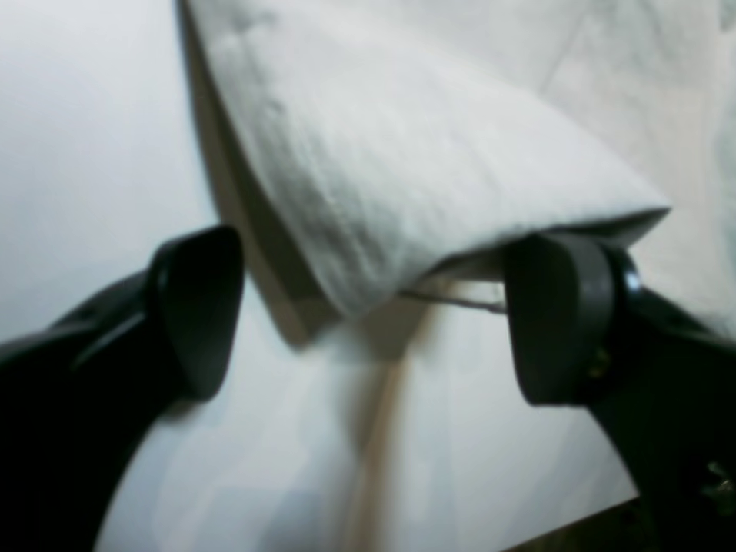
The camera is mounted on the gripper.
Seen from the camera, point x=272, y=243 lies at a depth of 11.7 centimeters.
Point x=176, y=68 appears at a camera distance of 9.8 centimeters.
In this image, the depth of point x=388, y=366 is roughly 14.3 centimeters.
The nearer to the camera, of point x=362, y=344 and point x=166, y=152, is point x=166, y=152.
The distance from the camera to point x=20, y=63 is 8.2 centimeters.
Point x=388, y=366 lies at a distance from point x=20, y=63 of about 12.0 centimeters.
